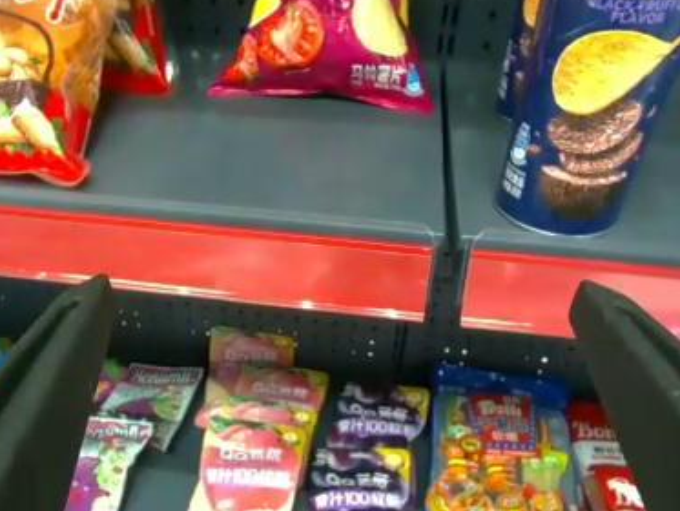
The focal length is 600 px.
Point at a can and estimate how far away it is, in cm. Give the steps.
Position in the image: (617, 30)
Edges: (527, 87), (656, 117)
Apparent size = √((656 - 527)² + (117 - 87)²) = 132 px
True size ≈ 5.9 cm
Distance = focal length · true size / apparent size = 600 · 5.9 / 132 = 26.8 cm
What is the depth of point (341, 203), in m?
0.331
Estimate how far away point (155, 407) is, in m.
0.732
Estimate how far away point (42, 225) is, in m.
0.346
